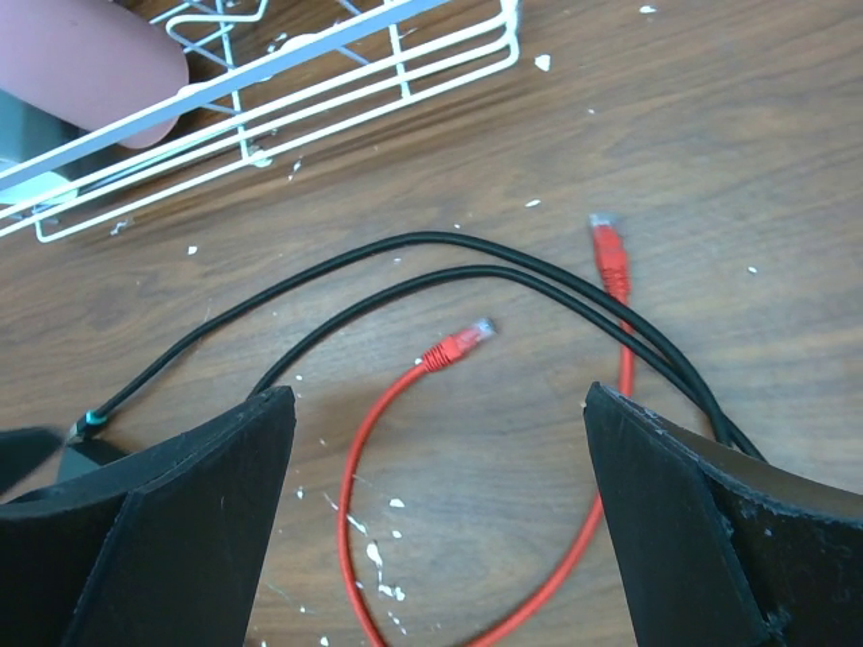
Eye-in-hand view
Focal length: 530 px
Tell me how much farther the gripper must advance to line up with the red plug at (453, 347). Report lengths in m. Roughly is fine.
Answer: About 0.10 m along the axis.
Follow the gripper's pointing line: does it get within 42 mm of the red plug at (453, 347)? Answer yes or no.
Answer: No
